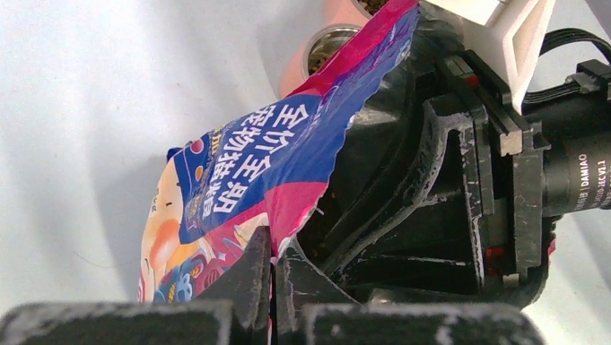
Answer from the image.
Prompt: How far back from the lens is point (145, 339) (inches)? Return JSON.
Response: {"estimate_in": 1.2}

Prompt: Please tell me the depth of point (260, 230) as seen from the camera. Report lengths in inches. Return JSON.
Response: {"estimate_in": 5.3}

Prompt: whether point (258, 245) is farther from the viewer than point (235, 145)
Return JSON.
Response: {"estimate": false}

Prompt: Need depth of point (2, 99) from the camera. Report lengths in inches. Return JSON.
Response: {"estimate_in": 16.0}

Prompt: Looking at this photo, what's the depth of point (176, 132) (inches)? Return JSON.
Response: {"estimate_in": 17.5}

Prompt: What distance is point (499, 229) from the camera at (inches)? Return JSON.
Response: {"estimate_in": 6.8}

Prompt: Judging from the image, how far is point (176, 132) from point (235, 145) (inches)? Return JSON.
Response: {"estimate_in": 11.4}

